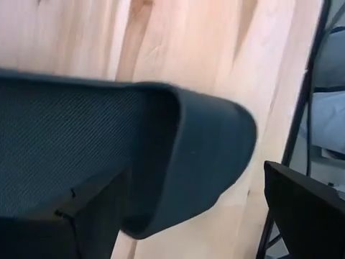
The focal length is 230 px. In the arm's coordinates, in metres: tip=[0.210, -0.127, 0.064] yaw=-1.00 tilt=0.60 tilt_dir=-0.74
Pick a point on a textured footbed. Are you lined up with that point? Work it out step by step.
Textured footbed: at (27, 144)
Going straight down, the gripper lands at: (147, 145)
Offset right in the image ≈ -0.068 m
Offset up in the image ≈ 0.009 m
Image right, in the arm's axes = (cos(yaw), sin(yaw)) = (cos(-1.00), sin(-1.00)) = (0.540, -0.841)
Image up, in the arm's axes = (-sin(yaw), cos(yaw)) = (0.841, 0.540)
Move = offset right · image right + offset up · image up = -0.068 · (0.540, -0.841) + 0.009 · (0.841, 0.540) = (-0.029, 0.062) m
New position = tip + move = (0.210, -0.127) + (-0.029, 0.062) = (0.181, -0.065) m
Distance to move = √((-0.029)² + 0.062²) = 0.068 m
Lined up (within 0.02 m)? 0.068 ≥ 0.02, so no
